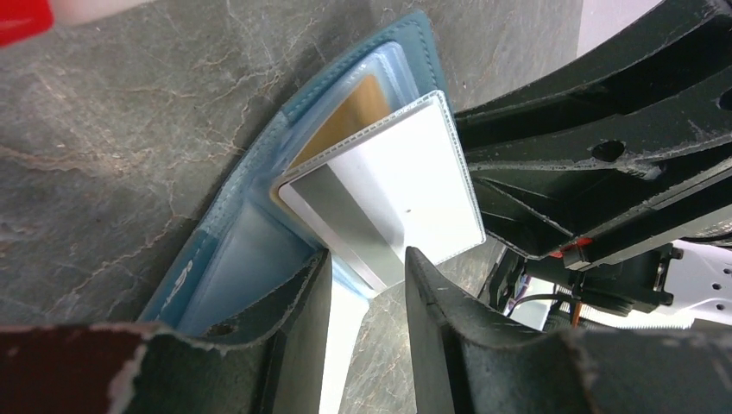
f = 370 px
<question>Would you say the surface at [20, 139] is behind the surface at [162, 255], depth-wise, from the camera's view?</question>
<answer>no</answer>
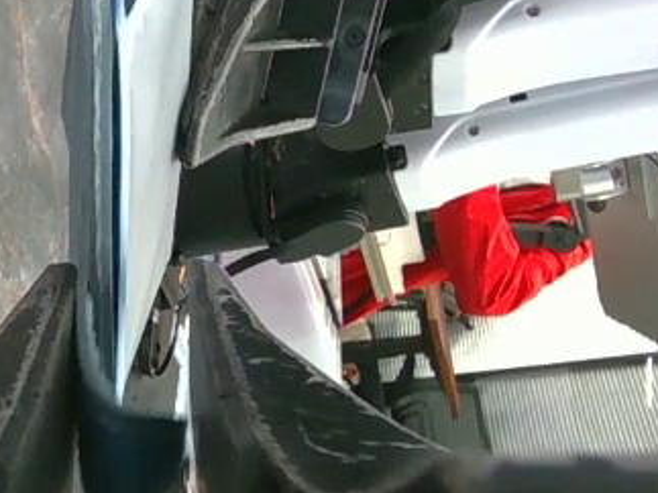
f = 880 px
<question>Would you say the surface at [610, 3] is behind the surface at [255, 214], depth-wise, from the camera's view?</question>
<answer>no</answer>
